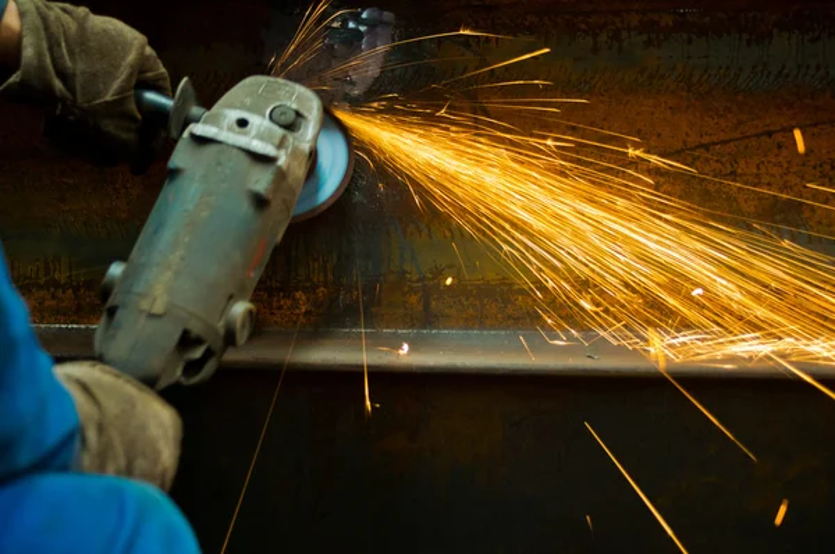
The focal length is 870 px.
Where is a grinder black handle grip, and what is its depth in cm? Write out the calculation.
Pixel: (171, 107)
Endpoints: (137, 103), (205, 113)
Apparent size = sqrt((205 - 137)**2 + (113 - 103)**2) = 69 px
Actual size ~ 6.5 cm
Depth = focal length * actual size / apparent size = 870 * 6.5 / 69 = 82.0 cm
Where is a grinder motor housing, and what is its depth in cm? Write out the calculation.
Pixel: (209, 235)
Endpoints: (137, 377), (290, 82)
Apparent size = sqrt((290 - 137)**2 + (377 - 82)**2) = 332 px
Actual size ~ 28.0 cm
Depth = focal length * actual size / apparent size = 870 * 28.0 / 332 = 73.4 cm
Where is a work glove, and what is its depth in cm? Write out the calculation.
Pixel: (123, 425)
Endpoints: (67, 363), (173, 480)
Apparent size = sqrt((173 - 67)**2 + (480 - 363)**2) = 158 px
Actual size ~ 11.9 cm
Depth = focal length * actual size / apparent size = 870 * 11.9 / 158 = 65.5 cm
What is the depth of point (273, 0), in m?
0.976
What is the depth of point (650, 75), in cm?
97.8
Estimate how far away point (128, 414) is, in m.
0.652
